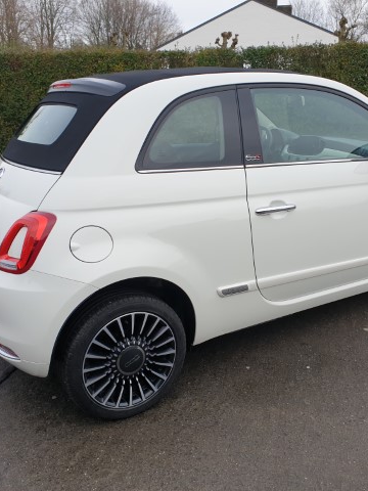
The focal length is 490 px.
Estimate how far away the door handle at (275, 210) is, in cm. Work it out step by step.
Edge pixels: (255, 212), (296, 206)
Actual span ≈ 19.0 cm
Span in the image = √((296 - 255)² + (212 - 206)²) = 41 px
Distance from the camera = focal length × actual span / span in the image = 490 × 19.0 / 41 = 227.1 cm
